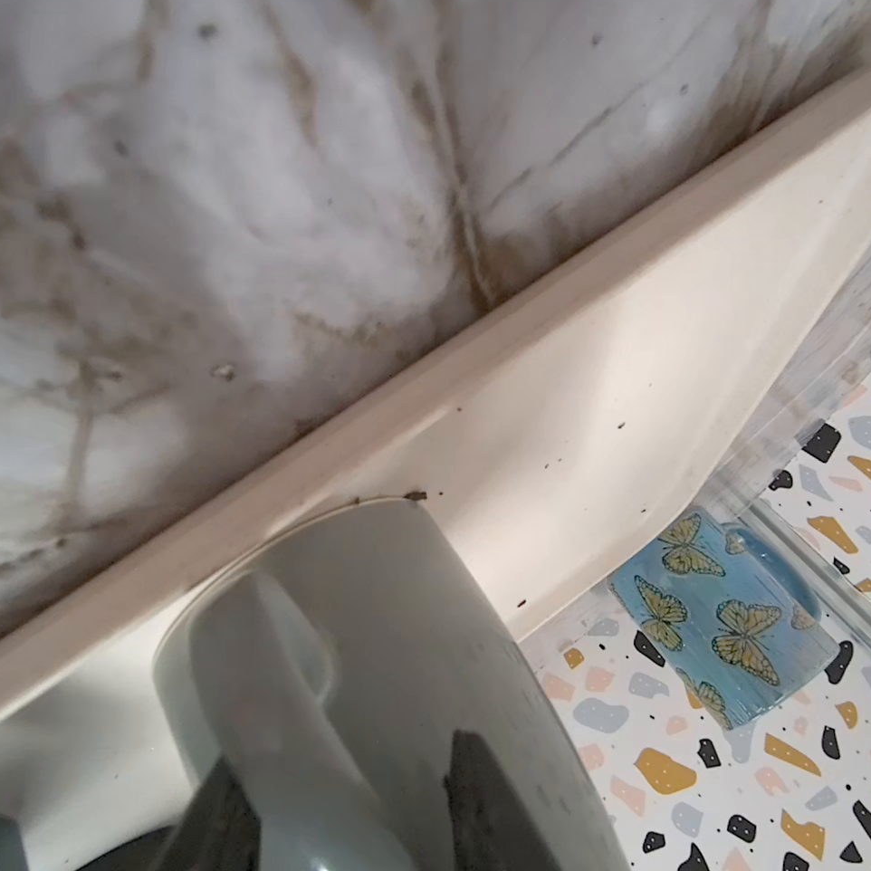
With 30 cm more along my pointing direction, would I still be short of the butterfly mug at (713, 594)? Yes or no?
No.
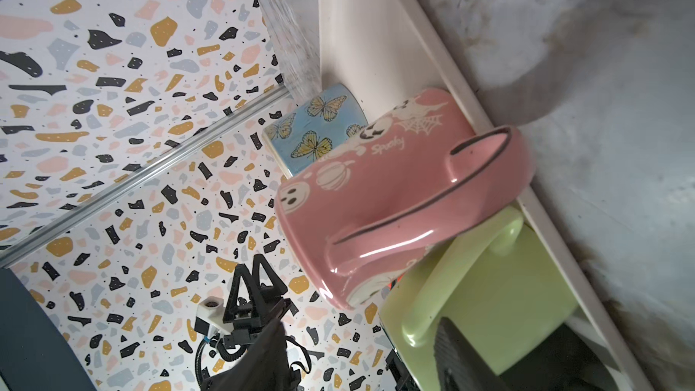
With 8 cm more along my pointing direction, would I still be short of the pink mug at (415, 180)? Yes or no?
No.
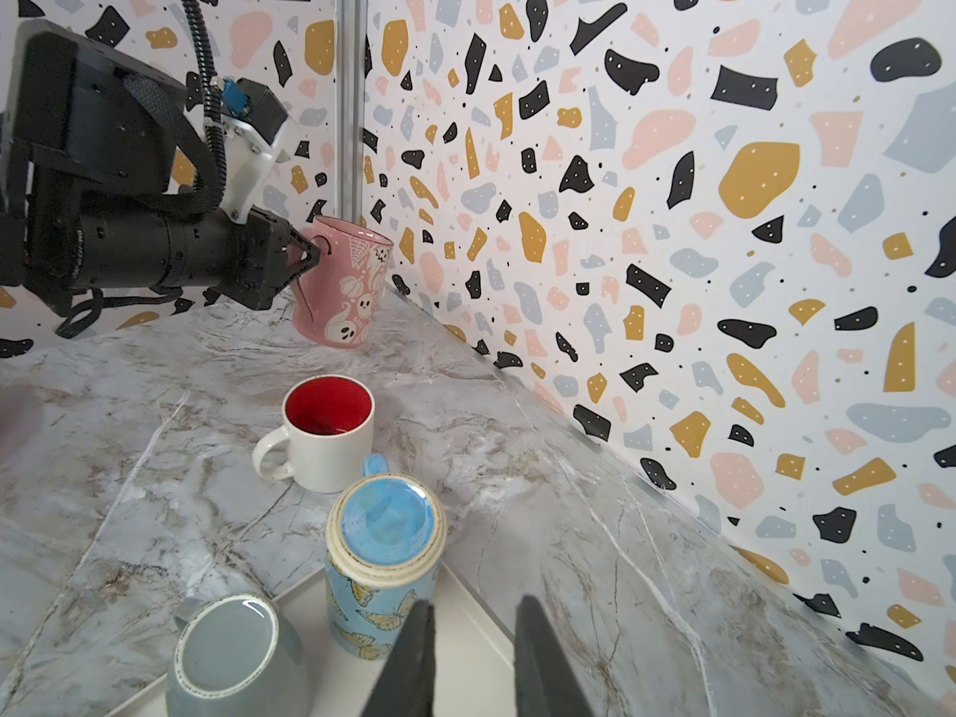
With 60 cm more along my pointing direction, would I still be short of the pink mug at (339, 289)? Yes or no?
No.
